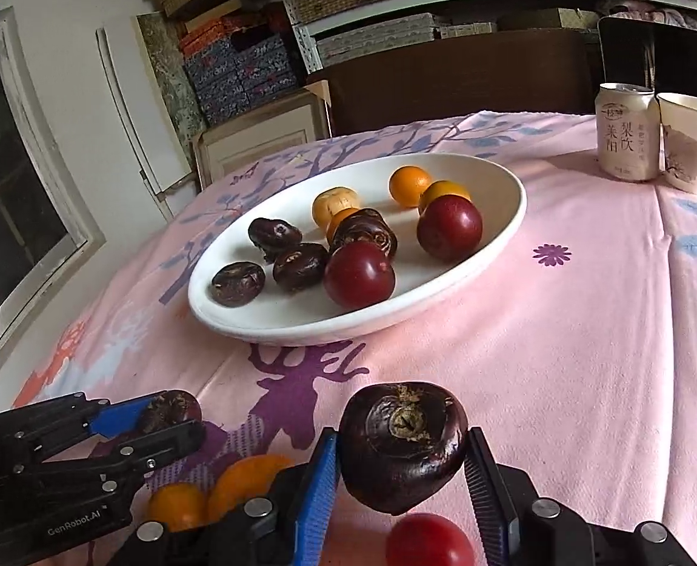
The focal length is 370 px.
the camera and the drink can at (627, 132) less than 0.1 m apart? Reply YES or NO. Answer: NO
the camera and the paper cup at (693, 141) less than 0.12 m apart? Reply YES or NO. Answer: NO
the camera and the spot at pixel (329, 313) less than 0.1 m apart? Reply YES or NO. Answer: NO
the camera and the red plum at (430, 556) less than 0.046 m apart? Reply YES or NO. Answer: NO
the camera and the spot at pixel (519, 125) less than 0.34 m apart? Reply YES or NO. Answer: NO
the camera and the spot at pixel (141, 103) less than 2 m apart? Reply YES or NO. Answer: YES
